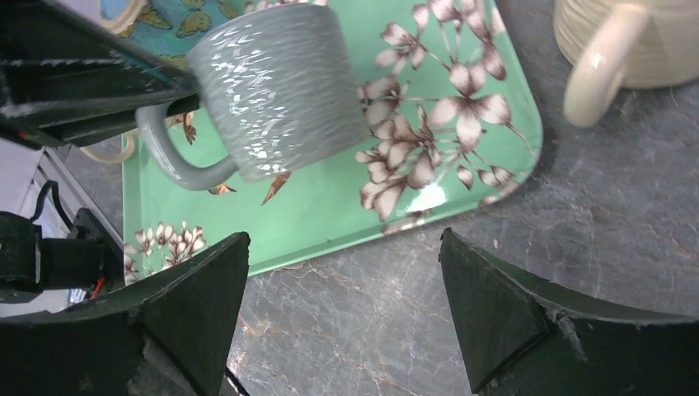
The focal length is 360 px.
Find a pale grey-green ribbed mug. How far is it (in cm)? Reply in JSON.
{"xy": [268, 62], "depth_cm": 18.6}
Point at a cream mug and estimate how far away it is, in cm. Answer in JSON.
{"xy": [627, 40], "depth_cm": 15.0}
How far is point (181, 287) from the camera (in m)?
0.09
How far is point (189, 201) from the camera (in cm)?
39.4
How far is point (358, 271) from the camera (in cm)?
28.1
